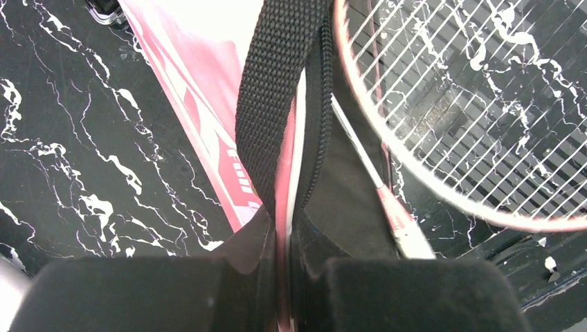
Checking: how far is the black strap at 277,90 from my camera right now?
9.4 centimeters
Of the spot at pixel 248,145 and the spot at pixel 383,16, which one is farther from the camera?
the spot at pixel 383,16
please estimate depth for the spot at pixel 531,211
33.5 centimeters
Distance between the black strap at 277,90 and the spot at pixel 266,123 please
1.1 centimeters
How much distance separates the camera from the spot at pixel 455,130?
31.9 centimeters
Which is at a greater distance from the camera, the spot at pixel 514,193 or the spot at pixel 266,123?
the spot at pixel 514,193
